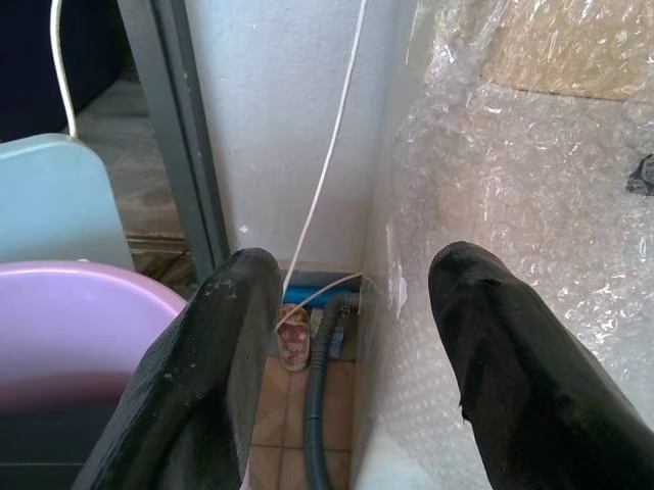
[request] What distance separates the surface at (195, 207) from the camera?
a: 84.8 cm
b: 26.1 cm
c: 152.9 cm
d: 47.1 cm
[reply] a
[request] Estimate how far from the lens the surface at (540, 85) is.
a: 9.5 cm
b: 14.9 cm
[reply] b
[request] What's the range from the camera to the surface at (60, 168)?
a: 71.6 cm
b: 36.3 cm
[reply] b
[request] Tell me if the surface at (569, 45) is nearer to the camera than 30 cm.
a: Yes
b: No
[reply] a
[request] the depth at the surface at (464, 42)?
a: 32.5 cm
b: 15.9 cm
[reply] b
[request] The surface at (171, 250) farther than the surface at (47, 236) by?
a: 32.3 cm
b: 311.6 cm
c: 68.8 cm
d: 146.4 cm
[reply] c
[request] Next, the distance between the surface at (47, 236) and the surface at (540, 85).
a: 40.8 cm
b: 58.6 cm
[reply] a
